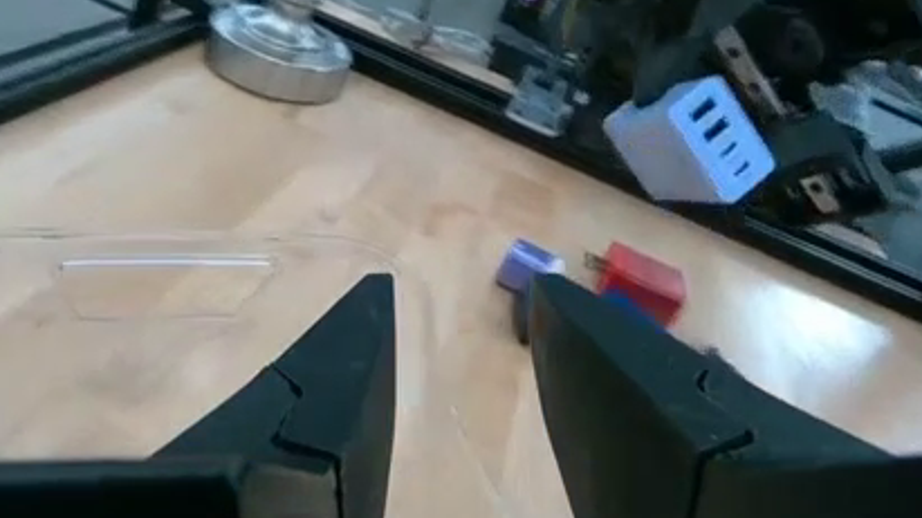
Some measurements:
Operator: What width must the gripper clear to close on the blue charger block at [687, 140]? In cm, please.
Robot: 5.1 centimeters
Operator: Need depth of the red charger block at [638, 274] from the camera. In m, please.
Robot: 0.489 meters
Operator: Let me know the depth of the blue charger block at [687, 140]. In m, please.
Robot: 0.275 meters
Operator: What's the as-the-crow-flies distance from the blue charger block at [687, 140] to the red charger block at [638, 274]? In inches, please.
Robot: 9.3 inches
